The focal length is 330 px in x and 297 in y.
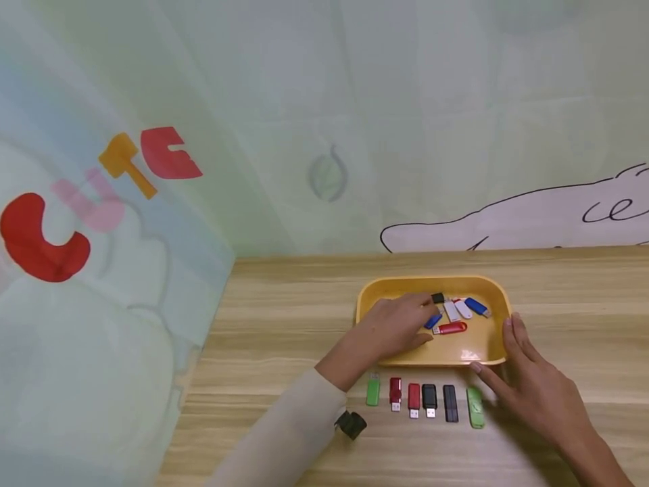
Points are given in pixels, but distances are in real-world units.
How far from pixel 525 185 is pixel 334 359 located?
1.327 feet

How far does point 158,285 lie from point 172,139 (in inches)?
9.49

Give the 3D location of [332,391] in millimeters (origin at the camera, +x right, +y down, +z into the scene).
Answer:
(11, 194, 391)

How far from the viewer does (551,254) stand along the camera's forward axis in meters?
0.603

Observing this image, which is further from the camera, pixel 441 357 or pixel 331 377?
pixel 441 357

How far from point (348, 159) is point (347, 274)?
26.5 cm

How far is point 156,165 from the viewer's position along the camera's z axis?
1.708 ft

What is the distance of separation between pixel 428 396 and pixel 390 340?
0.517 feet

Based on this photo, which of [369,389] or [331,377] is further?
[369,389]

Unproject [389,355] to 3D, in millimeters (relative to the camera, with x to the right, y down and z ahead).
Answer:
(87, 165, 431)

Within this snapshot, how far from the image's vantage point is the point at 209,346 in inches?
24.55

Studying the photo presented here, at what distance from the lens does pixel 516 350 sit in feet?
1.419

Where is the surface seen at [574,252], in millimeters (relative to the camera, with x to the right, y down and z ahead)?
(483, 20, 592)

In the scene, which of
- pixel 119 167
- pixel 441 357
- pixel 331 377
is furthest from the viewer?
pixel 441 357

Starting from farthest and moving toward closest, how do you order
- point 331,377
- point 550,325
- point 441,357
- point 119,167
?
1. point 441,357
2. point 550,325
3. point 119,167
4. point 331,377

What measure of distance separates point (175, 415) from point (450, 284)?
1.677 ft

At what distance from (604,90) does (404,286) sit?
41.0 centimetres

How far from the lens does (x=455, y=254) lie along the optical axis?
2.112 feet

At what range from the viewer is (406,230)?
24.35 inches

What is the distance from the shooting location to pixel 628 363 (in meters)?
0.456

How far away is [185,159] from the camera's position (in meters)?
0.526

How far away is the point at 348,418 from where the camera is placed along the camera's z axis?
411 mm
